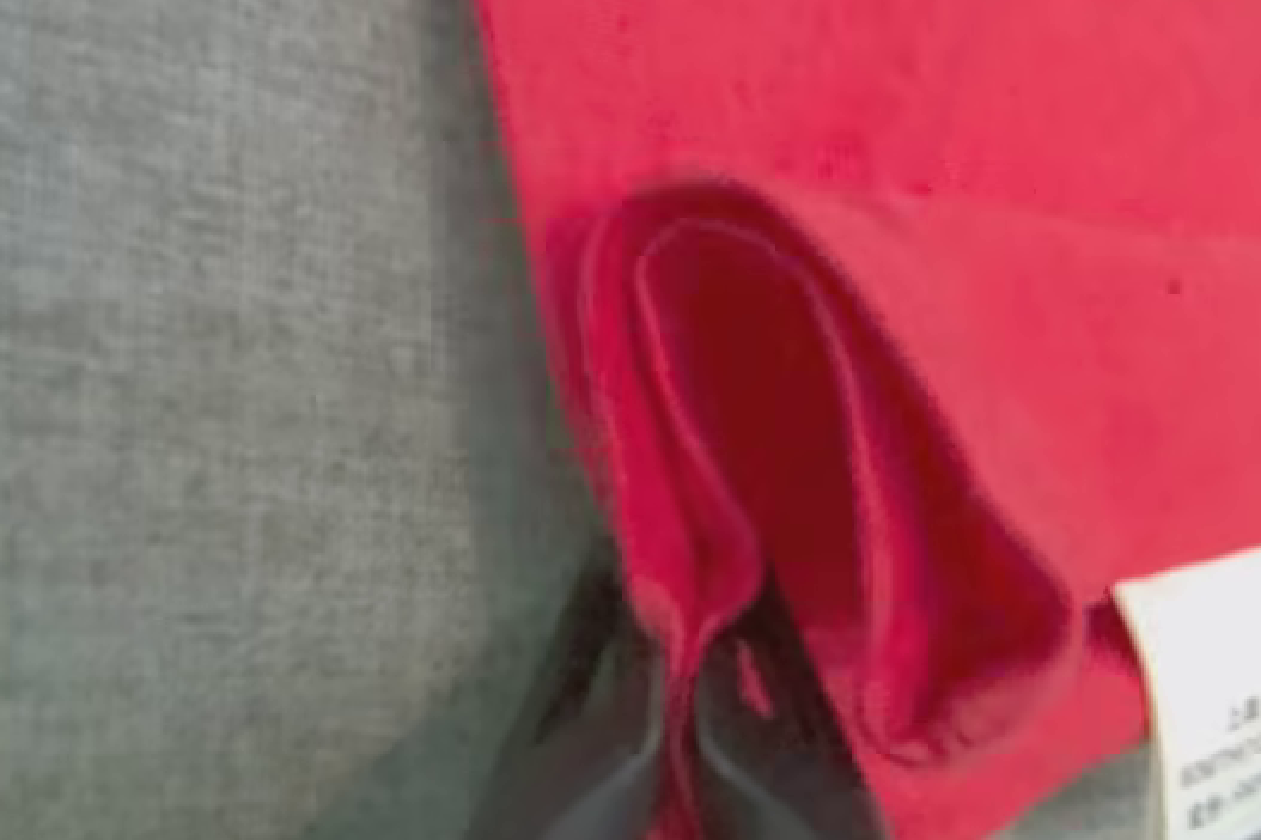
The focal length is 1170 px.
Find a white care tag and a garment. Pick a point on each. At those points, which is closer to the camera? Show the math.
White care tag: pixel (1223, 611), depth: about 12.8 cm
Garment: pixel (1149, 56), depth: about 15.5 cm
Depths: 12.8 < 15.5
Answer: white care tag
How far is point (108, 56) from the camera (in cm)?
8.4
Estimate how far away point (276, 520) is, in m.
0.090
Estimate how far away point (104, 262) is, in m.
0.084
